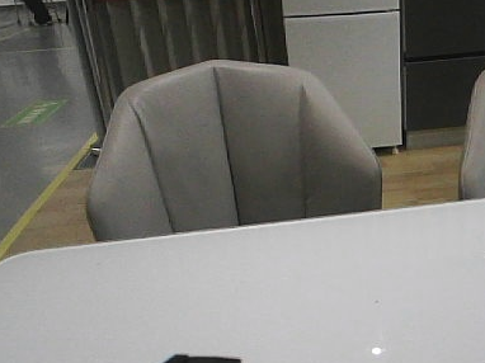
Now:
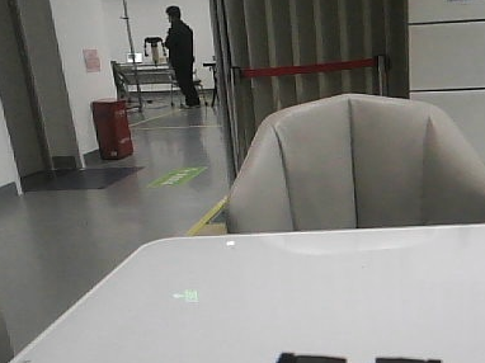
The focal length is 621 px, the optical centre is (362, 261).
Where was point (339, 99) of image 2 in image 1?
[203, 67]
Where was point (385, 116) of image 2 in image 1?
[255, 85]
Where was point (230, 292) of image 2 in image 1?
[98, 328]
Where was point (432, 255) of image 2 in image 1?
[312, 259]
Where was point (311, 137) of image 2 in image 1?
[176, 114]
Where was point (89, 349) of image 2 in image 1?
out of view
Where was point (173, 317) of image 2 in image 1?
out of view
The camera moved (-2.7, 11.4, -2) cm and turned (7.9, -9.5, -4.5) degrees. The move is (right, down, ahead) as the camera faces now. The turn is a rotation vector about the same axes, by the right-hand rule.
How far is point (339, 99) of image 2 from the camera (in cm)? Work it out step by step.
Match in image 1: (203, 67)
Lens distortion: small
Corrected for the turn = (203, 67) rotated by (-7.9, 9.5, 4.5) degrees = (324, 154)
Disparity in y = 154 - 99 = 55 px
Pixels from centre = 154 - 261 = -107 px
Depth = (focal length * move down - pixels from centre * move ahead) / disparity = (621 * 11.4 - (-107) * (-2)) / 55 = (7079.4 - 214) / 55 = 6865.4 / 55 = 124.8 cm
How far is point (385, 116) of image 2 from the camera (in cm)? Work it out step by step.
Match in image 1: (255, 85)
Lens distortion: small
Corrected for the turn = (255, 85) rotated by (-7.9, 9.5, 4.5) degrees = (371, 173)
Disparity in y = 173 - 116 = 57 px
Pixels from centre = 173 - 261 = -88 px
Depth = (focal length * move down - pixels from centre * move ahead) / disparity = (621 * 11.4 - (-88) * (-2)) / 57 = (7079.4 - 176) / 57 = 6903.4 / 57 = 121.1 cm
